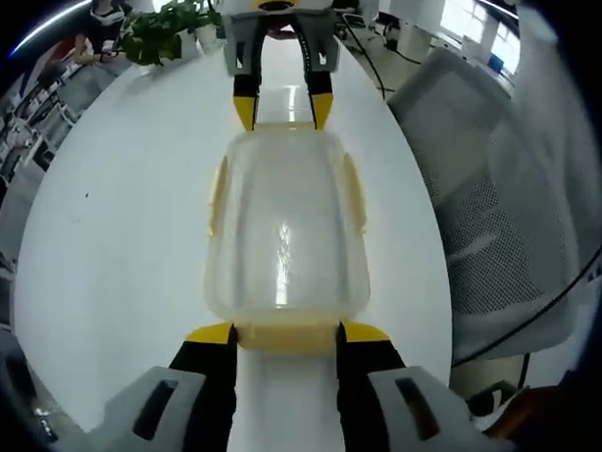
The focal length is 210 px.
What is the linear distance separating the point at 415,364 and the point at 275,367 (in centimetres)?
14.2

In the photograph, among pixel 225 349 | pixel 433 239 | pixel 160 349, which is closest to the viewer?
pixel 225 349

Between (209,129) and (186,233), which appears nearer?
(186,233)

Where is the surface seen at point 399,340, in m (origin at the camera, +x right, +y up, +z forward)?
(0.098, -0.113, 0.166)

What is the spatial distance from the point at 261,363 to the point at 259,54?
11.13 inches

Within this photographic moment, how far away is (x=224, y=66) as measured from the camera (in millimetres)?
402

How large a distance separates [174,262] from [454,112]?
440 mm

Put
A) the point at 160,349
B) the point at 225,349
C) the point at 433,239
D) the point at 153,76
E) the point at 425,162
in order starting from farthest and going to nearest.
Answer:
the point at 153,76, the point at 425,162, the point at 433,239, the point at 160,349, the point at 225,349

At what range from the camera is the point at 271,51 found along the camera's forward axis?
1.437 ft

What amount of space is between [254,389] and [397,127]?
1.314ft

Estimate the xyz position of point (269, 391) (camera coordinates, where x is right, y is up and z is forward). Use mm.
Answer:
(-29, -155, 147)

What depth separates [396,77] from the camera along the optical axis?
181.7 cm

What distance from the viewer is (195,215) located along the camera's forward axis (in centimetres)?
22.0

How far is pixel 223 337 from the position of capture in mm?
86

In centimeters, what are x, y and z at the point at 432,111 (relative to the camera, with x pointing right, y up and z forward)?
(22.4, 19.3, 25.8)

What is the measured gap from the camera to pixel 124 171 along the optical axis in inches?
10.14

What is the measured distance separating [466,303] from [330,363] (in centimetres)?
17.6

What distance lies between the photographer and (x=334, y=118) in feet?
0.950

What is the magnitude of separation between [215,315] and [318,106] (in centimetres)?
22.3

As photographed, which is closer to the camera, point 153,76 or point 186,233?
point 186,233

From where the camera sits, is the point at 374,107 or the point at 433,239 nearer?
the point at 433,239

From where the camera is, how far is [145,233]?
210mm

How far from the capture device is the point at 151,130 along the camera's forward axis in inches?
11.68
